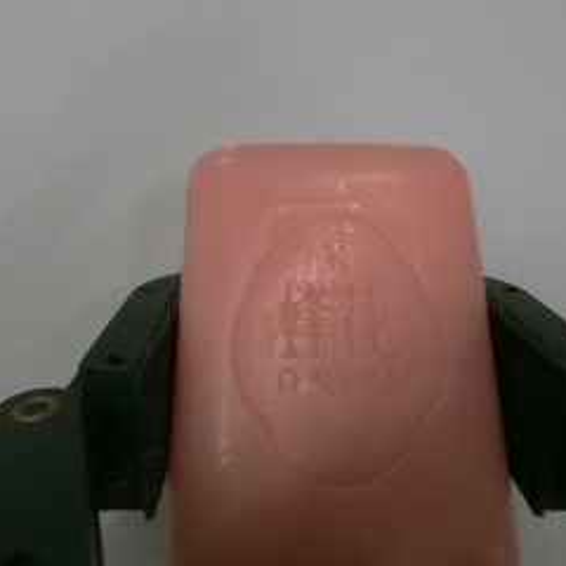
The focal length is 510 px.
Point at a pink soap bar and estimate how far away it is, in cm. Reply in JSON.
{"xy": [340, 468], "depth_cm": 7.0}
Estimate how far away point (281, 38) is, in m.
0.137
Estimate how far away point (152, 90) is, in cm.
13.2
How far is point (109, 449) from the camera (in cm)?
6.9
